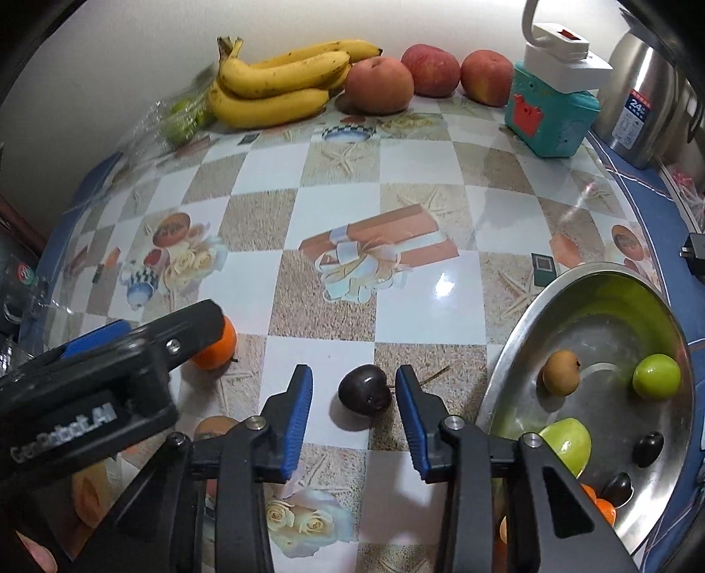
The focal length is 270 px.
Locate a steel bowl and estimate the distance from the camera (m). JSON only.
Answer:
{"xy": [532, 311], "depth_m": 0.115}

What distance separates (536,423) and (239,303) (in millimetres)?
209

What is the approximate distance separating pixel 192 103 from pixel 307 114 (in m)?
0.176

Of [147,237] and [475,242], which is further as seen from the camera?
[147,237]

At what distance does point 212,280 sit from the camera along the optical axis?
0.610 ft

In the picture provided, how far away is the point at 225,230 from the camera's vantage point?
203mm

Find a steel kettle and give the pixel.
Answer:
[643,97]

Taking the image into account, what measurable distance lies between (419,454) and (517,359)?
7.5cm

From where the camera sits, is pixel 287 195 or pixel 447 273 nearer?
pixel 447 273

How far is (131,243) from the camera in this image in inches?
8.83

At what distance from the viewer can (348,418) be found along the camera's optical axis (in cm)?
14.1

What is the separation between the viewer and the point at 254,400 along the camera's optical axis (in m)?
0.151

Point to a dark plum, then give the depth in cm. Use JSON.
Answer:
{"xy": [365, 390], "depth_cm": 12.7}

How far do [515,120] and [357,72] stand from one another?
6.77 inches

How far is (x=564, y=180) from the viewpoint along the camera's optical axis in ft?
0.597

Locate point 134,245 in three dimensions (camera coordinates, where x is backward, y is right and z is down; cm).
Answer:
(-22.2, -23.8, -6.3)

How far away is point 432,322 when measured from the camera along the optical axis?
0.154 metres

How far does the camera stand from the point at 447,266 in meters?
0.164

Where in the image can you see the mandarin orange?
(218,348)

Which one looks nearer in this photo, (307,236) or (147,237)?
(307,236)

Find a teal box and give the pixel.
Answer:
(551,114)

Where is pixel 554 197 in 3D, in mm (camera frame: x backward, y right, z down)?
(-175, 180, -93)
